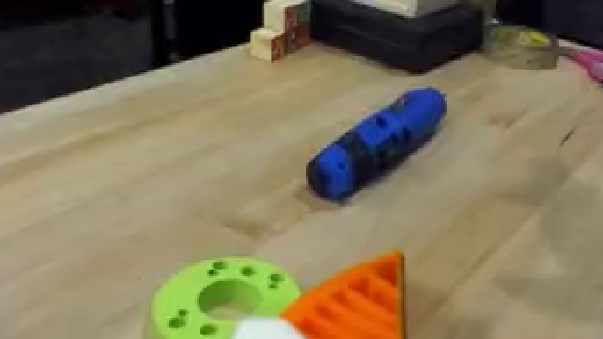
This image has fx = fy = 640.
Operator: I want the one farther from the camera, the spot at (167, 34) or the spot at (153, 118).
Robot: the spot at (167, 34)
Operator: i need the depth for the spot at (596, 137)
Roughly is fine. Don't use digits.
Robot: six hundred sixty-two millimetres
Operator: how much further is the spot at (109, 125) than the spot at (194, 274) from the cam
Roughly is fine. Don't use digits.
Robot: two hundred twenty-five millimetres
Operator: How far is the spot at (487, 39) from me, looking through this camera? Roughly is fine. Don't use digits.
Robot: eight hundred eighty-two millimetres
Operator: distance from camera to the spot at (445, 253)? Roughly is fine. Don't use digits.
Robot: four hundred sixty-eight millimetres
